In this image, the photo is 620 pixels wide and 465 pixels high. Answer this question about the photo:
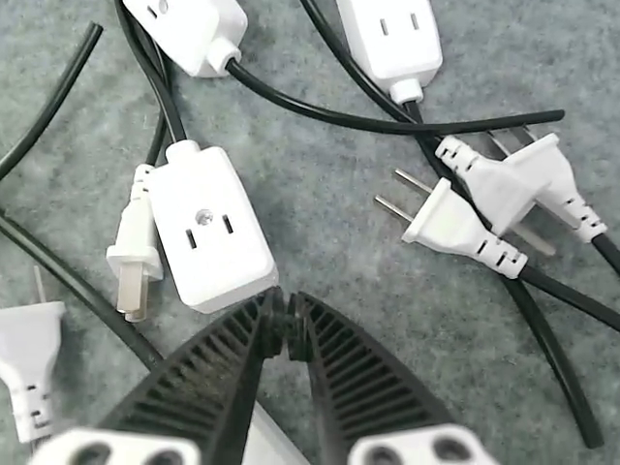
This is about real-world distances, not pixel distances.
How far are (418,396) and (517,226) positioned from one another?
3.35 inches

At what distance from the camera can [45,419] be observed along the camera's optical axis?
12.6 centimetres

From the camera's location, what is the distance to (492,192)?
147mm

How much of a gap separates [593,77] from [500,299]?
0.343 ft

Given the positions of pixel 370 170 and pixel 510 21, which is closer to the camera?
pixel 370 170

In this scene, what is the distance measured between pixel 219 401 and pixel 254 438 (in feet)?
0.119

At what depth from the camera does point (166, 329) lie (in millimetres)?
142

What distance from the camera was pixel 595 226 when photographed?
0.145m

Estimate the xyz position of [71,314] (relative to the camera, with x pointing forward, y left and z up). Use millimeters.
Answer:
(144, 81, -27)

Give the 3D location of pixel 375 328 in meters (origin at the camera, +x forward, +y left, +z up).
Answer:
(0.144, -0.018, -0.031)

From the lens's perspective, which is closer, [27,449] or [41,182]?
[27,449]

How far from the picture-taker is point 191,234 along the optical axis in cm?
13.5

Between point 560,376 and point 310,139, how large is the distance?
0.379 ft

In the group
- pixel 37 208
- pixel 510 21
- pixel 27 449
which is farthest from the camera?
pixel 510 21

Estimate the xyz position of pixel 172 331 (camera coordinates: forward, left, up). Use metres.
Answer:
(0.142, 0.048, -0.032)

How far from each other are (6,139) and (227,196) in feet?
0.315

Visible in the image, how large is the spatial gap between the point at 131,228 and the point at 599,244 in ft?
0.493

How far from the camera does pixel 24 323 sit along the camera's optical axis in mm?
132

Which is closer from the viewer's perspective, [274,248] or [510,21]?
[274,248]

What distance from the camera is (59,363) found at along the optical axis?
0.455ft

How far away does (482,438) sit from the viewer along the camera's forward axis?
134mm

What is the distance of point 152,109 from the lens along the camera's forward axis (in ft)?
0.554

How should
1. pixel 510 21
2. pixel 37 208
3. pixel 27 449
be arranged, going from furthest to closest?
1. pixel 510 21
2. pixel 37 208
3. pixel 27 449
